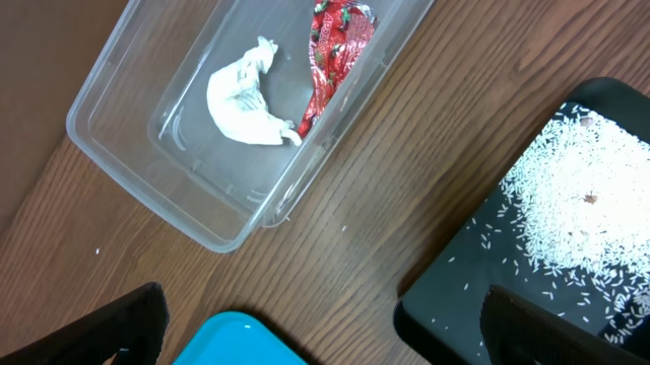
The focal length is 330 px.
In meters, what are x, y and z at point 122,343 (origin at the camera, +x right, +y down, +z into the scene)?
(-0.046, 0.038, 0.075)

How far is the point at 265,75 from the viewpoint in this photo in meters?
0.34

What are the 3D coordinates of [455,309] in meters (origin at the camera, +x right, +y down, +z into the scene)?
(0.128, 0.123, 0.314)

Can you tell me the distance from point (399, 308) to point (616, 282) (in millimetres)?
189

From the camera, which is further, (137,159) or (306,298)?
(306,298)

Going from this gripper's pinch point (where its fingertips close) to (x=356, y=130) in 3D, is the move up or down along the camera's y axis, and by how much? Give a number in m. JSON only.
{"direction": "up", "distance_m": 0.086}

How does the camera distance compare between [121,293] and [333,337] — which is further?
[121,293]

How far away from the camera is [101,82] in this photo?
0.885 ft

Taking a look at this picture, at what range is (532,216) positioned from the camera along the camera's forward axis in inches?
11.72

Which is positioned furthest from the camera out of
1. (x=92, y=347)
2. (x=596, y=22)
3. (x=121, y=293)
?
(x=121, y=293)

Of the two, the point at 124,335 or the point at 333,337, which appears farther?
the point at 333,337

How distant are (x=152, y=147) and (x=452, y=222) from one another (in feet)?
1.04

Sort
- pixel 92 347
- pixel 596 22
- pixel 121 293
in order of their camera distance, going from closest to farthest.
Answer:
pixel 92 347 < pixel 596 22 < pixel 121 293

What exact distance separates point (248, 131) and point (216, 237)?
4.34 inches

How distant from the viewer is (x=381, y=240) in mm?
327

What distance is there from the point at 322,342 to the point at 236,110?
24.8 centimetres

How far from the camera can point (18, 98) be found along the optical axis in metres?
0.33

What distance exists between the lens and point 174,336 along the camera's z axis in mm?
370

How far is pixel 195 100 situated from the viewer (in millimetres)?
355

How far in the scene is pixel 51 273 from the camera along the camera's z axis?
0.40 metres

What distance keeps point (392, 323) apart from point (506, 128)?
0.22 metres

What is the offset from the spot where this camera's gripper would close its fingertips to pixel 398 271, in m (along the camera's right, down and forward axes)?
(0.076, 0.054, 0.229)

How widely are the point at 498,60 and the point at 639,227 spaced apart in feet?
0.62

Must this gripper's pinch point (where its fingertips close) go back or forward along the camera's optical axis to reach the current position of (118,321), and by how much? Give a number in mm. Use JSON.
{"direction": "back", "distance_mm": 21}

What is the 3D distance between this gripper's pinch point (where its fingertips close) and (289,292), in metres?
0.27

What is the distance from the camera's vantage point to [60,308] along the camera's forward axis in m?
0.40

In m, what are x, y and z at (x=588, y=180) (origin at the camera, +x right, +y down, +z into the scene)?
(0.236, 0.000, 0.289)
